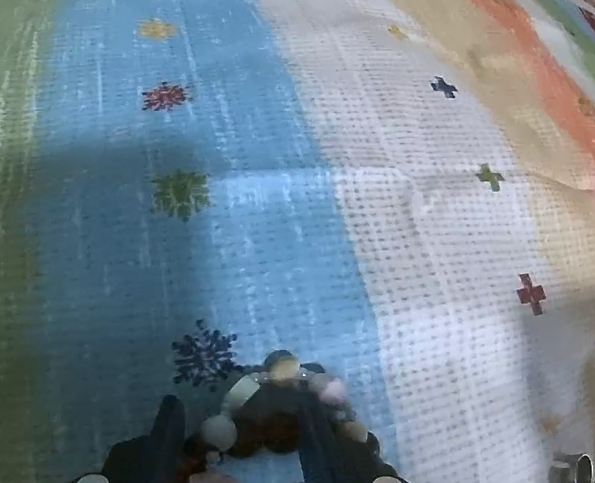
Does the surface at [77, 287] fall at a range of less than 8.6in from the camera? Yes or no?
yes
Does the surface at [452, 355] fall at a range of less than 12in from the camera? Yes or no?
yes
Does the surface at [332, 72] fall at a range of less than 3in from the camera? Yes or no?
no
Does the surface at [194, 76] fall at a range of less than 3in from the camera? Yes or no?
no
